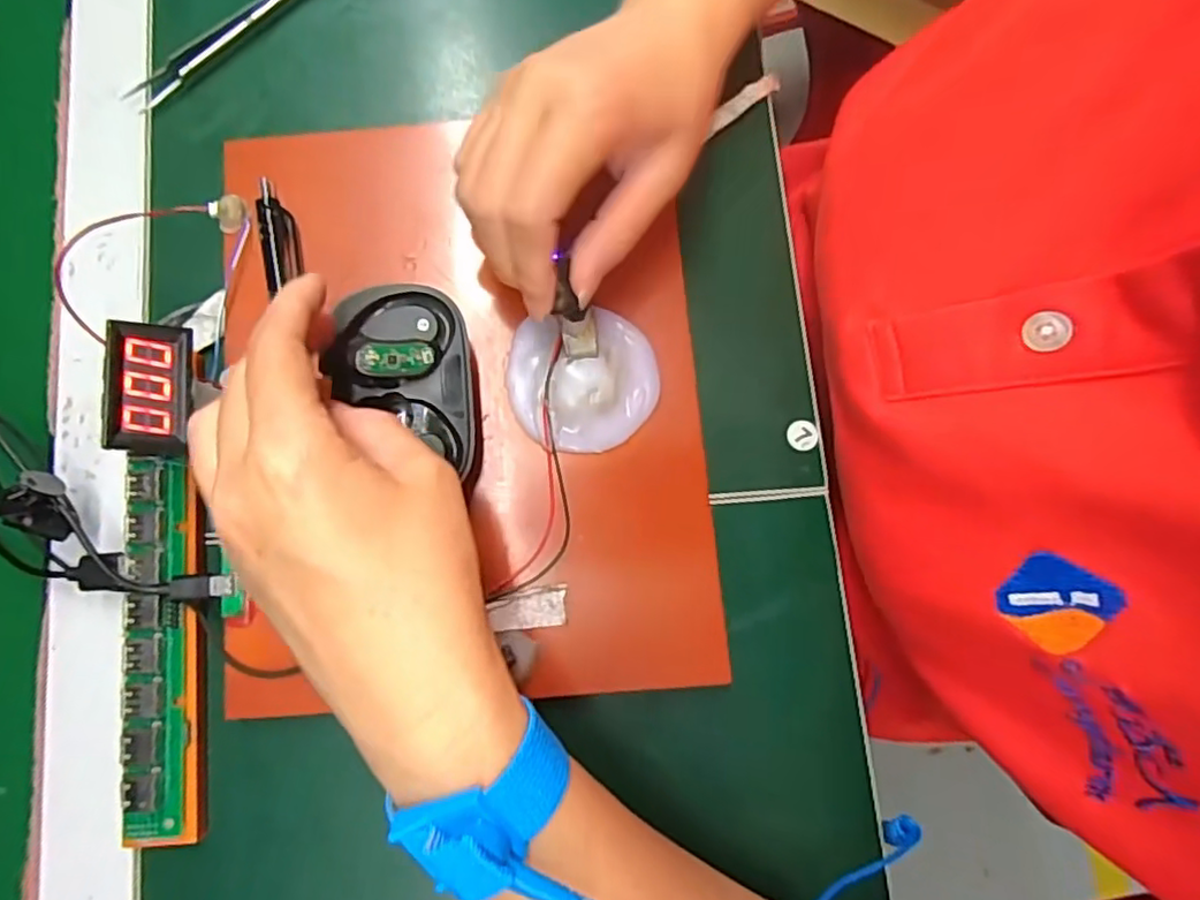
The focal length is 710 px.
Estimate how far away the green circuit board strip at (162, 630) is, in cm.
28.6
